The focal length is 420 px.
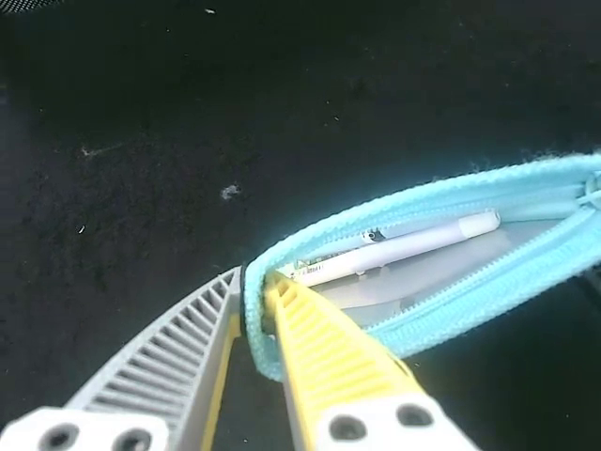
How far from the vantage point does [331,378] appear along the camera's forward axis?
3.49 inches

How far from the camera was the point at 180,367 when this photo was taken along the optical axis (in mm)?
94

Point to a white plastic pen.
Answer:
(403, 249)

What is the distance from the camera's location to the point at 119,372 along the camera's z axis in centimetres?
8.9

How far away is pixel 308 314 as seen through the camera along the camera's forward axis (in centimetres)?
11.0

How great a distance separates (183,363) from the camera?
9.5 centimetres

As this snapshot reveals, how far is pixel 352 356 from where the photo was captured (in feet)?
0.303
